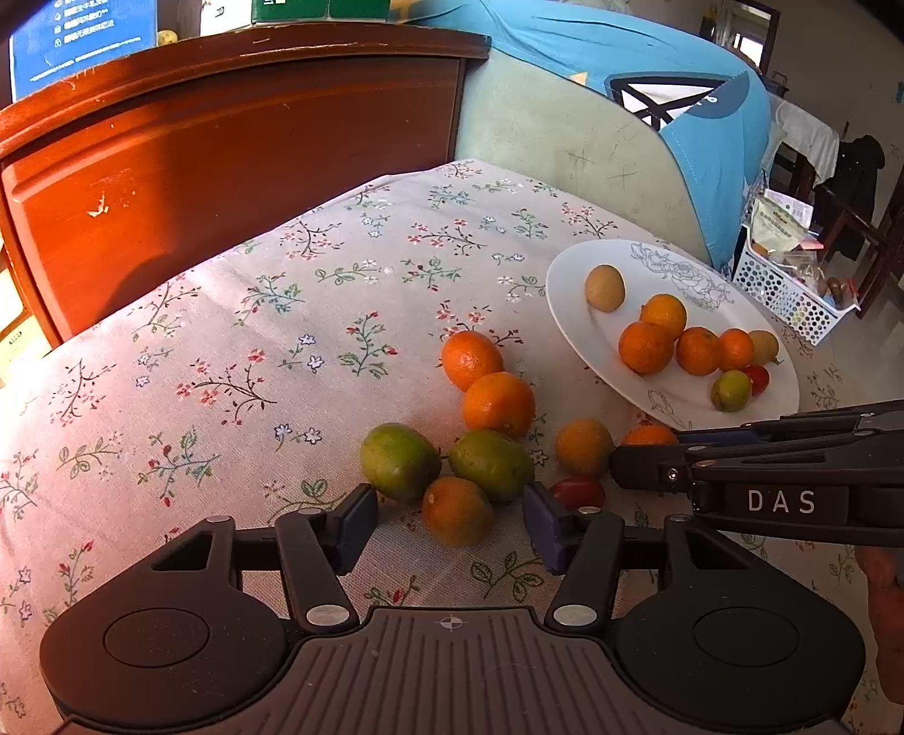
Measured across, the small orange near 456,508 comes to 29 millimetres.
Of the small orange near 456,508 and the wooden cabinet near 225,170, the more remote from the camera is the wooden cabinet.
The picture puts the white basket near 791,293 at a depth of 893 millimetres.
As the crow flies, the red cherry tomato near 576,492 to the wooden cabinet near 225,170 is 310 millimetres.
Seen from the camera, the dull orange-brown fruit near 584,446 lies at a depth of 178 millimetres.
